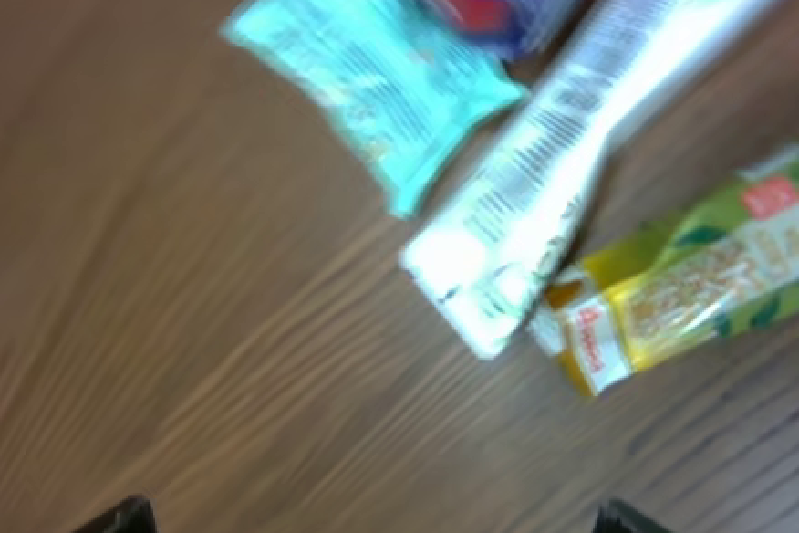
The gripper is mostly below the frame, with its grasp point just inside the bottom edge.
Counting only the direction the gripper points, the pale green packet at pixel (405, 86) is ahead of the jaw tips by 0.217 m.
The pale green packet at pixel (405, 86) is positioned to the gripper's right.
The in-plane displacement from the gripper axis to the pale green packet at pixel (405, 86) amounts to 0.015 m right and 0.053 m up.
